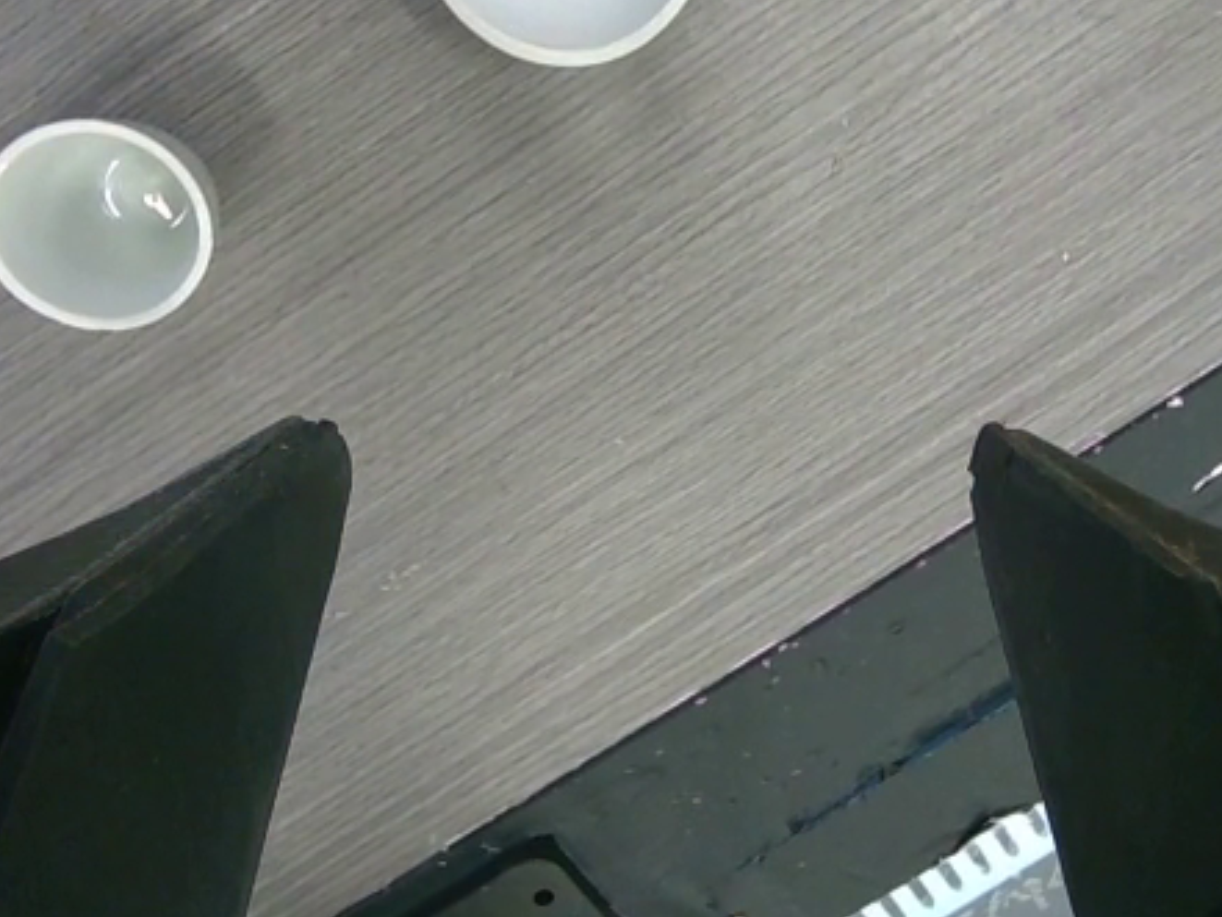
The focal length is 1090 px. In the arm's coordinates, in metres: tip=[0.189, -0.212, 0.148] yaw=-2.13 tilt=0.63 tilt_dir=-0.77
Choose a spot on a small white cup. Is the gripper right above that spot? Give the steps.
Small white cup: pixel (98, 211)
Going straight down, the gripper lands at: (580, 243)
Gap right in the picture: about -0.108 m
Gap up in the picture: about 0.014 m
Picture right, in the arm's axes = (cos(yaw), sin(yaw)) = (cos(-2.13), sin(-2.13)) = (-0.531, -0.848)
Picture up, in the arm's axes = (-sin(yaw), cos(yaw)) = (0.848, -0.531)
Move = gap right * picture right + gap up * picture up = -0.108 * (-0.531, -0.848) + 0.014 * (0.848, -0.531) = (0.069, 0.084) m
Goal = tip + move = (0.189, -0.212) + (0.069, 0.084) = (0.258, -0.128) m
Distance to move = sqrt(0.069^2 + 0.084^2) = 0.109 m
Lined up (within 0.02 m)? 0.109 >= 0.02, so no
